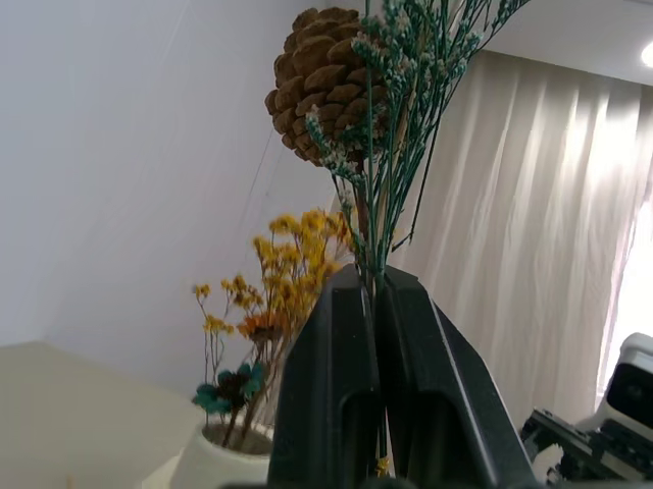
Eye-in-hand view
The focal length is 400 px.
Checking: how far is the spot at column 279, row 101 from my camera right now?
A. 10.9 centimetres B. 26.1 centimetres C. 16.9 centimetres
A
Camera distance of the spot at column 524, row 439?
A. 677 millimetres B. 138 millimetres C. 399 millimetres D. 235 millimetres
D
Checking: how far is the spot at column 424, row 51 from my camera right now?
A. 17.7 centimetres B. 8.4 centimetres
B
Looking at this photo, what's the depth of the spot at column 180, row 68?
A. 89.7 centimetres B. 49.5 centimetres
A
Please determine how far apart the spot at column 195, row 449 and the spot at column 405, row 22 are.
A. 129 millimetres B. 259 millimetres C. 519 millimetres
B
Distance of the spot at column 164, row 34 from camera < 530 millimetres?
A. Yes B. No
B
